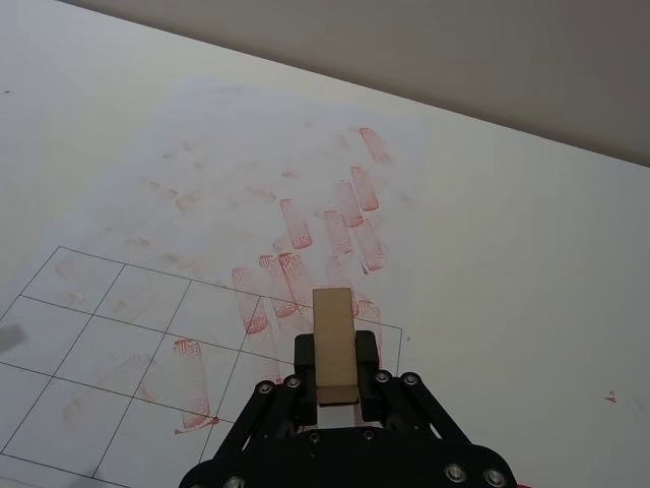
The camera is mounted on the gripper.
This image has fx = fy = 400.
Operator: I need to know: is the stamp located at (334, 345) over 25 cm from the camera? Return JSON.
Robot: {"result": false}
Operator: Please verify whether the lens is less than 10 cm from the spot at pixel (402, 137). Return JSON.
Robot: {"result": false}
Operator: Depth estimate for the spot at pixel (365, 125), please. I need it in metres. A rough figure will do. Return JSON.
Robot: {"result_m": 0.31}
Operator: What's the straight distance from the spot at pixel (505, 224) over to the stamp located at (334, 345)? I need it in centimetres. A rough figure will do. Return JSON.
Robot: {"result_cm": 16}
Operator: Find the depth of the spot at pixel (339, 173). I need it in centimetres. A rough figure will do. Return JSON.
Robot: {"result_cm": 28}
